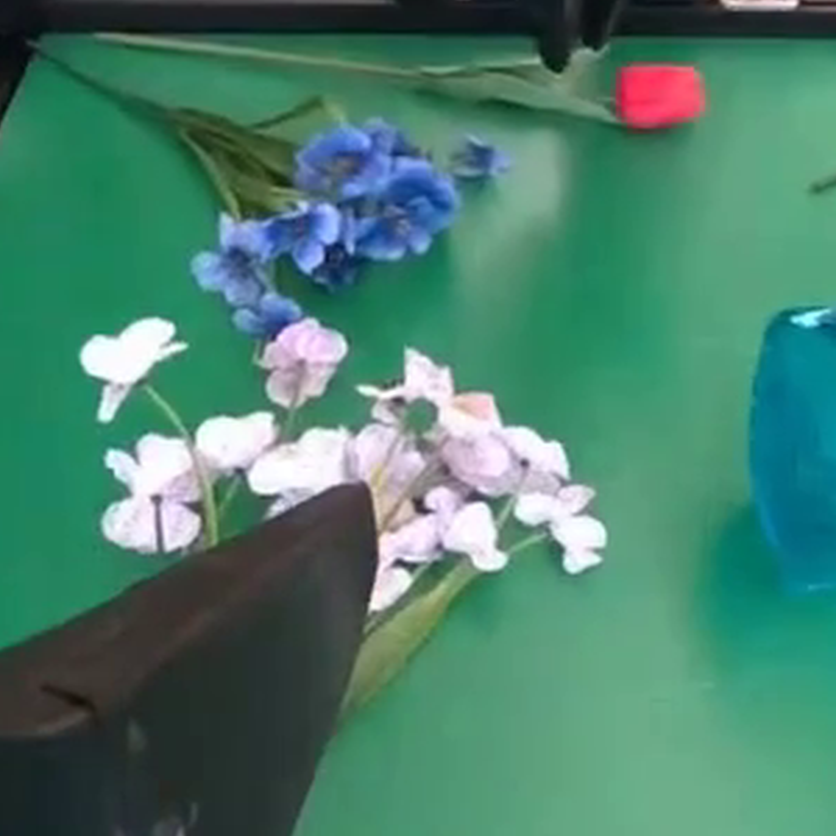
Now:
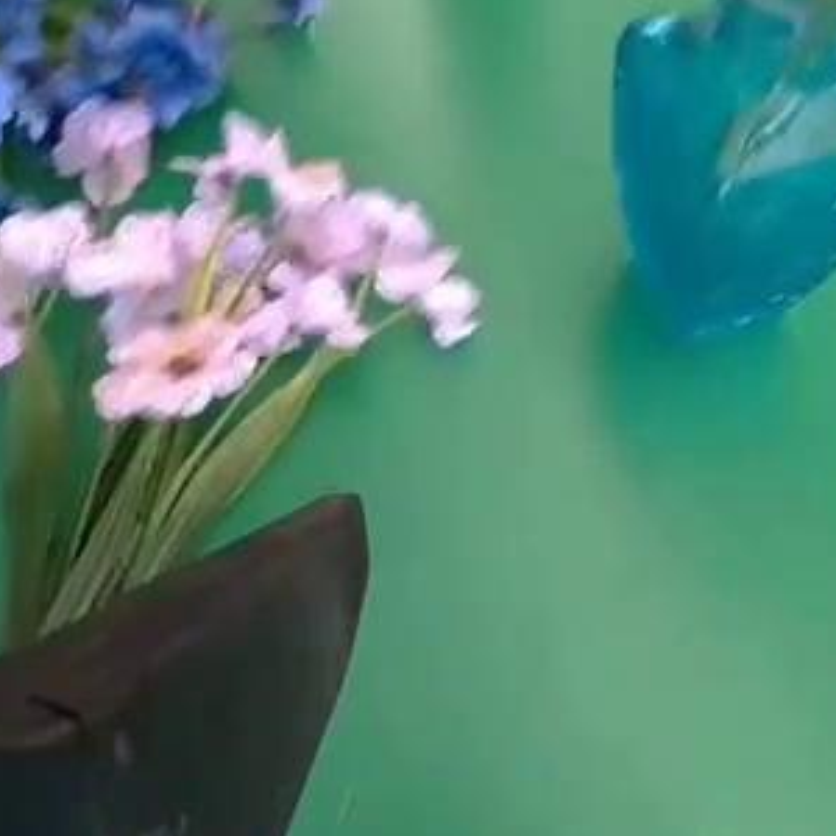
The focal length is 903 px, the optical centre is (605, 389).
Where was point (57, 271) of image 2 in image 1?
[242, 469]
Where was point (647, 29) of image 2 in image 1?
[796, 318]
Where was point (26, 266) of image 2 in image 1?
[217, 461]
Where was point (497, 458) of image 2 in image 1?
[609, 691]
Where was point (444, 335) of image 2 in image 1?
[574, 562]
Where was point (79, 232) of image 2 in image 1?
[266, 435]
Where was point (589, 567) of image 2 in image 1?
[688, 816]
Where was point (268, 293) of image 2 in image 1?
[422, 508]
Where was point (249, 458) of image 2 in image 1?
[383, 663]
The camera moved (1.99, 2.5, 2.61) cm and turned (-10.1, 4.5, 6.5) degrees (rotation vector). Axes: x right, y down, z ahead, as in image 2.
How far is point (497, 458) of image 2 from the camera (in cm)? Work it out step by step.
In image 1: (609, 691)
Lens distortion: small
Without the rotation = (609, 691) rotated by (10.1, -4.5, -6.5) degrees = (563, 524)
Parallax in x = 563 - 497 = 66 px
Pixels from centre = 563 - 605 = -42 px
Depth = (focal length * move right - pixels from centre * move ahead) / parallax = (903 * 1.99 - (-42) * 2.61) / 66 = (1796.97 - (-109.62)) / 66 = 1906.59 / 66 = 28.9 cm
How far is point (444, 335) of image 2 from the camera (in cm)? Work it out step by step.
In image 1: (574, 562)
Lens distortion: small
Without the rotation = (574, 562) rotated by (10.1, -4.5, -6.5) degrees = (514, 408)
Parallax in y = 408 - 335 = 73 px
Pixels from centre = 408 - 389 = 19 px
Depth = (focal length * move down - pixels from centre * move ahead) / parallax = (903 * 2.5 - 19 * 2.61) / 73 = (2257.5 - 49.59) / 73 = 2207.91 / 73 = 30.2 cm
